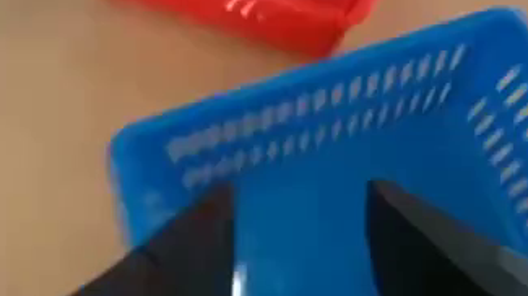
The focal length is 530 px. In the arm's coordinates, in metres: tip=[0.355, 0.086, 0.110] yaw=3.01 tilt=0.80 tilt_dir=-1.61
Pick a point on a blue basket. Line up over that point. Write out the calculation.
Blue basket: at (429, 156)
Spot straight below the gripper: (321, 290)
Offset right in the picture ≈ 0.050 m
Offset up in the picture ≈ 0.056 m
Picture right, in the arm's axes = (cos(yaw), sin(yaw)) = (cos(3.01), sin(3.01)) = (-0.991, 0.131)
Picture up, in the arm's axes = (-sin(yaw), cos(yaw)) = (-0.131, -0.991)
Move = offset right * picture right + offset up * picture up = 0.050 * (-0.991, 0.131) + 0.056 * (-0.131, -0.991) = (-0.057, -0.049) m
Target = tip + move = (0.355, 0.086) + (-0.057, -0.049) = (0.298, 0.037) m
Length of the move = sqrt((-0.057)^2 + (-0.049)^2) = 0.075 m
Lined up before the move (within 0.02 m)? 0.075 >= 0.02, so no
